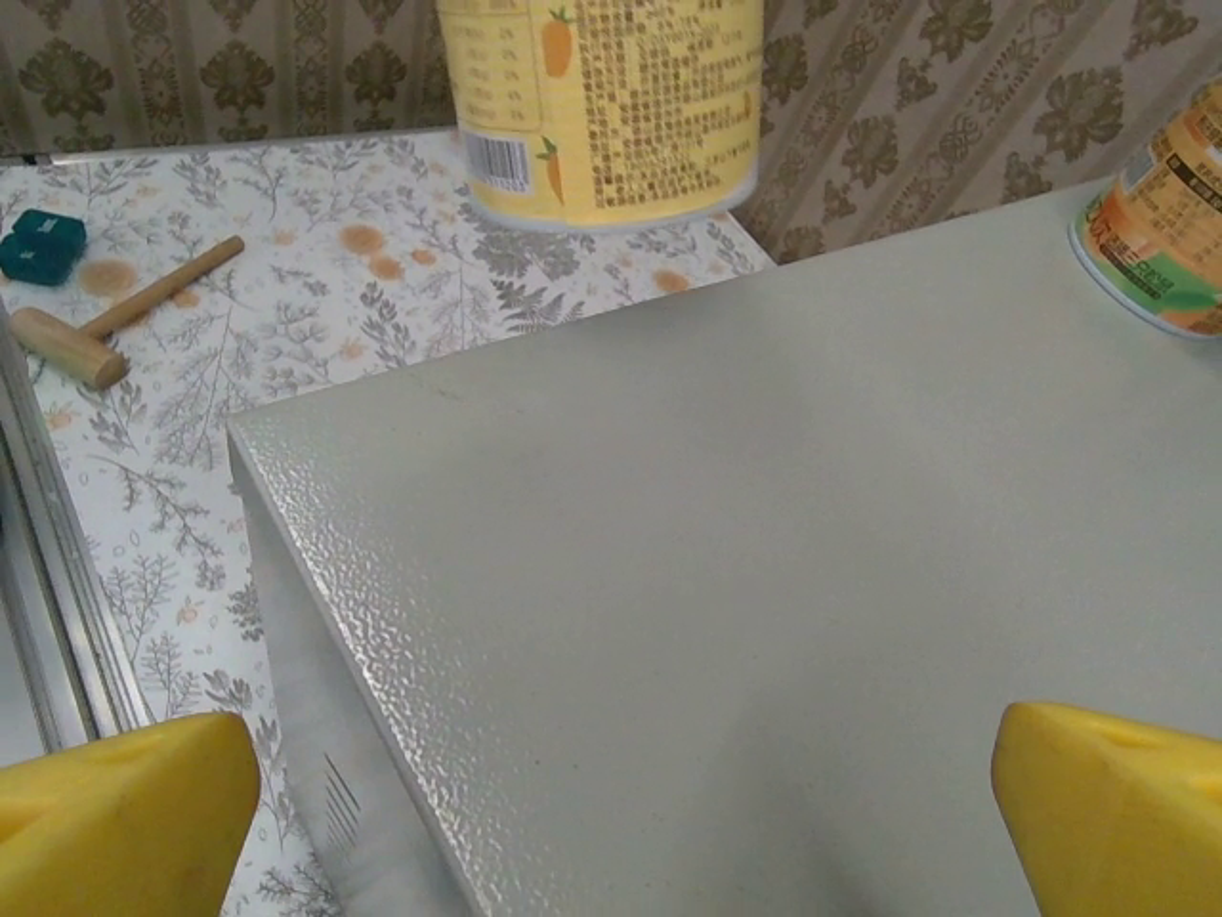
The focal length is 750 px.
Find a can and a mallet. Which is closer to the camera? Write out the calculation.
Can: at (608, 113), depth ≈ 15.0 cm
Mallet: at (79, 352), depth ≈ 50.0 cm
Comparison: 15.0 < 50.0
Closer to the camera: can
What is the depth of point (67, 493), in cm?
46.9
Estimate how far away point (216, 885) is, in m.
0.086
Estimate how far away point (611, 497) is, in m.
0.159
